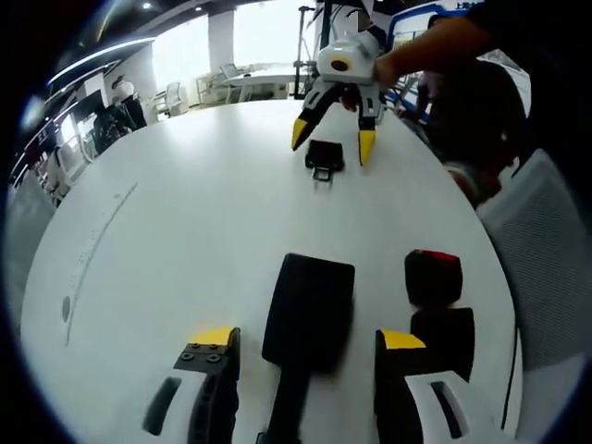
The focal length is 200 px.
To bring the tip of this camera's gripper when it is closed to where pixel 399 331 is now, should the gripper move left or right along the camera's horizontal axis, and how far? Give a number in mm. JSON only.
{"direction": "right", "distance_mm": 68}

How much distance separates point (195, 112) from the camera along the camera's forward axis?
47.4 cm

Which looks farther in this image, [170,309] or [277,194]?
[277,194]

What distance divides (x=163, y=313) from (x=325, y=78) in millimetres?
341

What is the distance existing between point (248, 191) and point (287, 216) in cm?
6.2

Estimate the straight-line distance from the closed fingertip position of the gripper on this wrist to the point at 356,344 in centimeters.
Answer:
3.8

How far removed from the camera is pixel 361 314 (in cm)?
13.3

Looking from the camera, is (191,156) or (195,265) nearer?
(195,265)

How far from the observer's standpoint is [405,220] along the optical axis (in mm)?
194

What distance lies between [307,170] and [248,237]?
12.1 cm

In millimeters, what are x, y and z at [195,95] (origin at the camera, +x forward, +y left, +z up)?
(2856, 2331, 2991)

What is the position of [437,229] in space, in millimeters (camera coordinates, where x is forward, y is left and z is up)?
(189, -154, 8)

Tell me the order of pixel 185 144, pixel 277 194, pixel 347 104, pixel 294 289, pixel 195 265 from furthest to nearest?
1. pixel 185 144
2. pixel 347 104
3. pixel 277 194
4. pixel 195 265
5. pixel 294 289

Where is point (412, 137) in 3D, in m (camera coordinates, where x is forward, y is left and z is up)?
(0.366, -0.250, 0.232)

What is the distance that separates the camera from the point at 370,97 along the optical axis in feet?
0.685

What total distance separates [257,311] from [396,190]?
21.1cm

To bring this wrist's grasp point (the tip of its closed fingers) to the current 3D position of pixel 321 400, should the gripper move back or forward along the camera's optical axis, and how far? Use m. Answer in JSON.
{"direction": "back", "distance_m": 0.021}

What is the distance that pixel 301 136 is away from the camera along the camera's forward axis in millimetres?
250

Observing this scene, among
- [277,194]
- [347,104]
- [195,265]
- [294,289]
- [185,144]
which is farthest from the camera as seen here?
[185,144]

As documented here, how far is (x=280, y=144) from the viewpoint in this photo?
28.6 centimetres

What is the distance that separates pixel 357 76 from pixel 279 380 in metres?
0.330

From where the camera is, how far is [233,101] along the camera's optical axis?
1.664 meters

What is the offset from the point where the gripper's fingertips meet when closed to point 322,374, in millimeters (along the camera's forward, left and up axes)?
(-9, -8, -33)

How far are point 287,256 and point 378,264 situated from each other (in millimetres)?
83

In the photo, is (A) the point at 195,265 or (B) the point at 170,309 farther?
(A) the point at 195,265

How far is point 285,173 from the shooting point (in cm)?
23.5

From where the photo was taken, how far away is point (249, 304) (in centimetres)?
13.6
